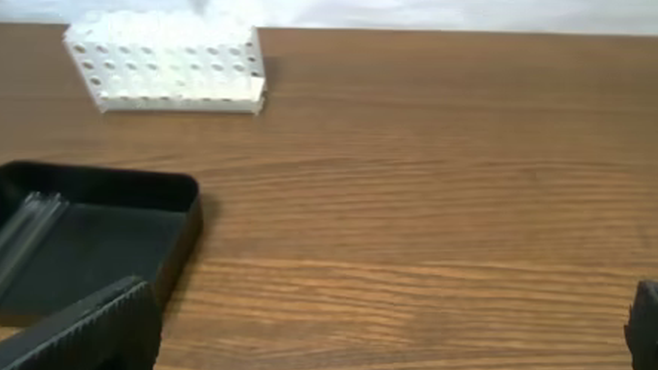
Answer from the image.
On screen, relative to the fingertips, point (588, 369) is lower.
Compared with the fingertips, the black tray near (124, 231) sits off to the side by 23.1 centimetres left.
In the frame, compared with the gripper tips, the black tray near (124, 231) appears higher.
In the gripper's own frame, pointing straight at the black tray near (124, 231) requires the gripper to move down.
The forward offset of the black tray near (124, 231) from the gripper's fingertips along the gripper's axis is 25.4 centimetres.
